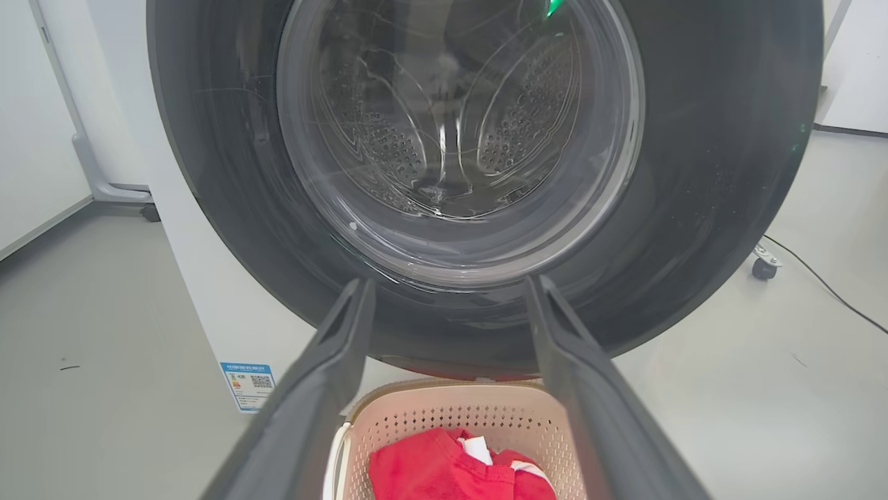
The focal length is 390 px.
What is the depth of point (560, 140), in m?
0.37
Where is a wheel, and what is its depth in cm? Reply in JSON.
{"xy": [764, 269], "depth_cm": 96.4}
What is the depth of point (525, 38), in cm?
32.9
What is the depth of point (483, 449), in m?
0.42
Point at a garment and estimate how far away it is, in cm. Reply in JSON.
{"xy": [428, 477], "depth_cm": 39.8}
